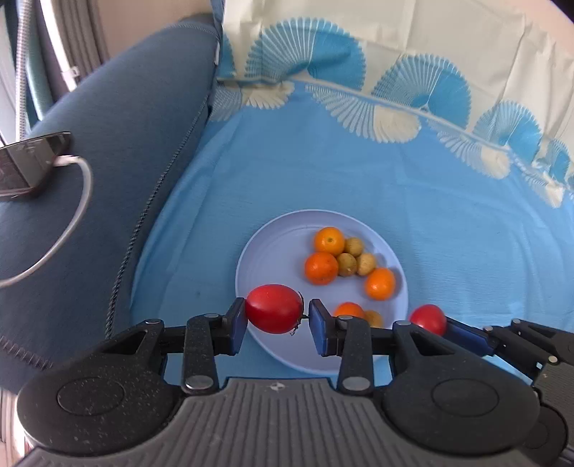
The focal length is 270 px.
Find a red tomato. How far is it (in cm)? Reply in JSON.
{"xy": [273, 308], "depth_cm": 12.7}
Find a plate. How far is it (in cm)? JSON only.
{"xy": [251, 273], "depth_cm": 29.1}
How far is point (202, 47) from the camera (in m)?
0.40
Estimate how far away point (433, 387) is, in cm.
5.3
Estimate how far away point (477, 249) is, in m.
0.35
